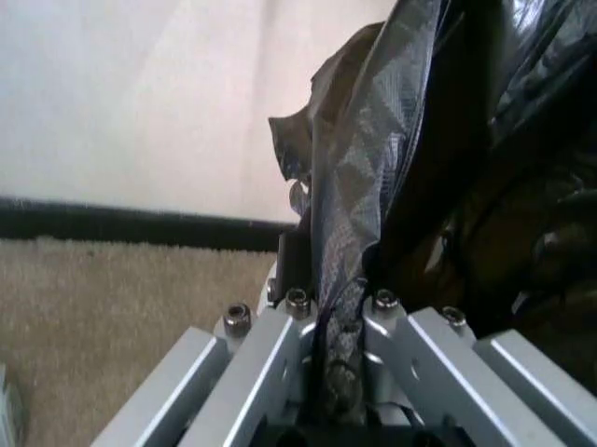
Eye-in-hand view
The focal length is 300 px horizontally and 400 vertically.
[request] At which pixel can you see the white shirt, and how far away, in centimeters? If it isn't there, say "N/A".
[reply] N/A
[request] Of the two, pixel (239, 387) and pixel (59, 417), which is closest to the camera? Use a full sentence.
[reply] In the depth comparison of pixel (239, 387) and pixel (59, 417), the closer one is pixel (239, 387).
